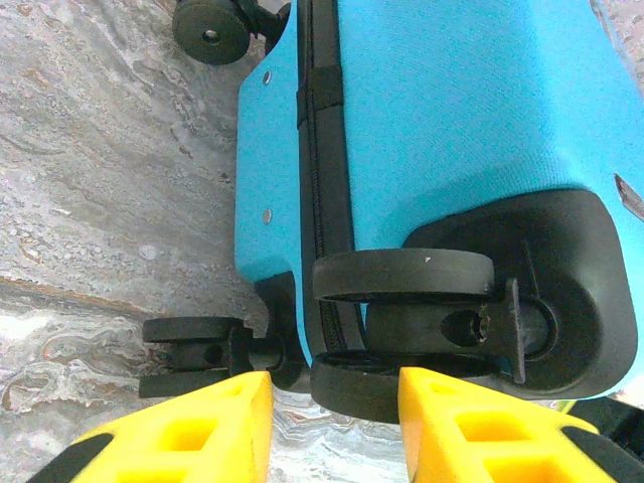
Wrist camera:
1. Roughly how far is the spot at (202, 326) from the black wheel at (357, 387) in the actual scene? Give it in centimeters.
About 12.9cm, straight-line.
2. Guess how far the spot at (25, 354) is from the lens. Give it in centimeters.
Maybe 20.6cm.
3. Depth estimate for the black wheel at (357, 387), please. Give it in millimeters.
109mm or so.
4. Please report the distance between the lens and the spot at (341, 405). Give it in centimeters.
I'd say 11.2cm.
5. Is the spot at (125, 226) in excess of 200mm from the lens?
Yes
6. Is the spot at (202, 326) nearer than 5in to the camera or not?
No
